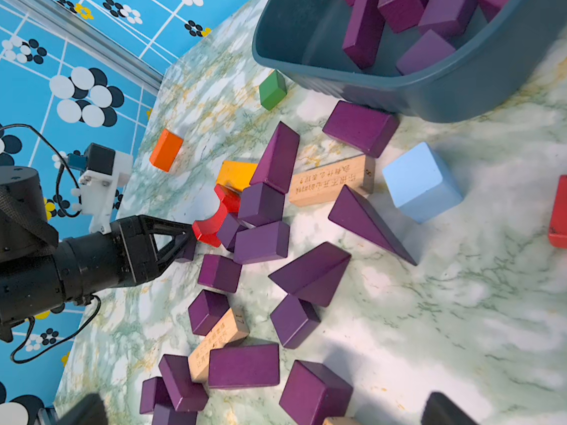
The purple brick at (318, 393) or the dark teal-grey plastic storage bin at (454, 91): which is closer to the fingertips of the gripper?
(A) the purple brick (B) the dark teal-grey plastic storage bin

A

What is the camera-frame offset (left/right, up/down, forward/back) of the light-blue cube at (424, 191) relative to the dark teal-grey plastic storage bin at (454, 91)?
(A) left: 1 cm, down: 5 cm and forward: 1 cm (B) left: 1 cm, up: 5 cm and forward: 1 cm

A

